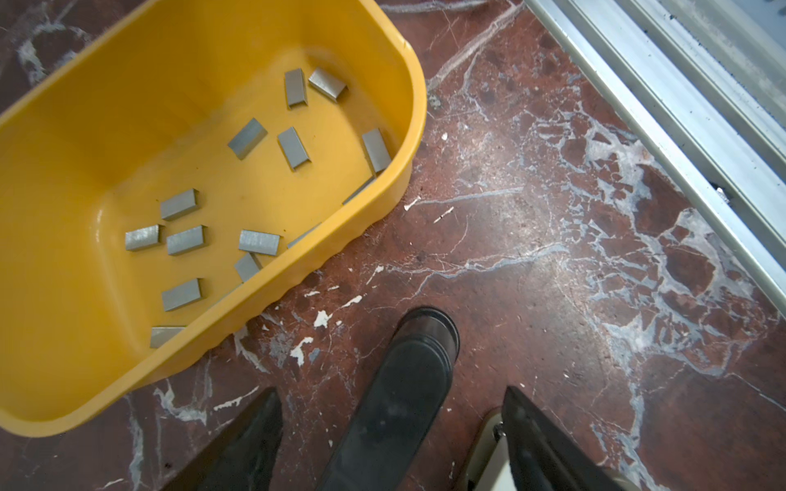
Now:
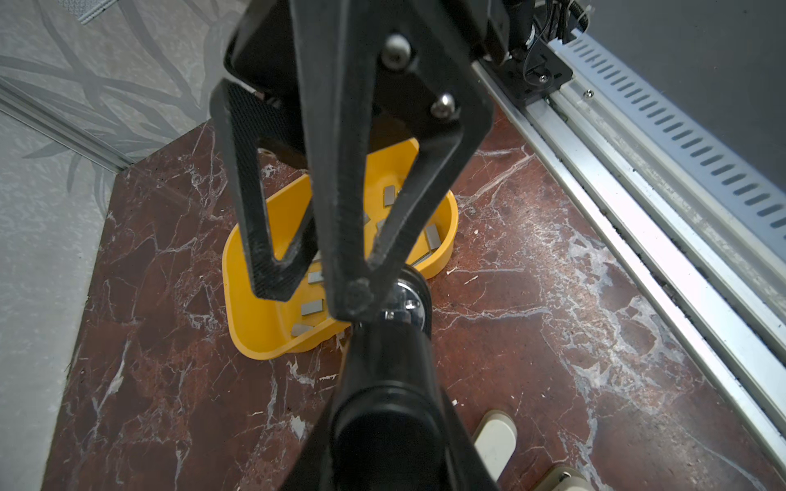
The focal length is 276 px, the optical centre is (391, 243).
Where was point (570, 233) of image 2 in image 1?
[586, 125]
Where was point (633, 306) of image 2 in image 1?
[682, 224]
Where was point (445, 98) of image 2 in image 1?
out of view
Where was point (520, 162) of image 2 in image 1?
[503, 17]
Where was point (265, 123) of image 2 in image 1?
moved
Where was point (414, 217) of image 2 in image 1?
moved
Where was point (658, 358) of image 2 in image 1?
[719, 295]
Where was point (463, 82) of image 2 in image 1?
moved
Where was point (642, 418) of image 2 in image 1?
[703, 384]
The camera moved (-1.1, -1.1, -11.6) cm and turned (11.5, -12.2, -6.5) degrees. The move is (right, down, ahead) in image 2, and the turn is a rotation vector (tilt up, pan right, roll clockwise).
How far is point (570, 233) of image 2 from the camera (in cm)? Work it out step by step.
Same point in image 1: (586, 125)
Lens distortion: small
With the camera's turn undone = (586, 125) rotated by (-11.5, 12.2, 6.5) degrees = (686, 198)
Disparity in x = 686 − 570 = 116 px
Pixels from centre = 686 − 391 = 295 px
Depth = (focal length × move right − pixels from centre × move ahead) ÷ disparity = (276 × (-1.1) − 295 × (-11.6)) ÷ 116 = (-303.6 − (-3422)) ÷ 116 = 3118.4 ÷ 116 = 26.9 cm
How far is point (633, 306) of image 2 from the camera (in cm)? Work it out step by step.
Same point in image 1: (682, 224)
Lens distortion: small
With the camera's turn undone = (682, 224) rotated by (-11.5, 12.2, 6.5) degrees = (852, 332)
Disparity in x = 852 − 633 = 219 px
Pixels from centre = 852 − 391 = 461 px
Depth = (focal length × move right − pixels from centre × move ahead) ÷ disparity = (276 × (-1.1) − 461 × (-11.6)) ÷ 219 = (-303.6 − (-5347.6)) ÷ 219 = 5044 ÷ 219 = 23.0 cm
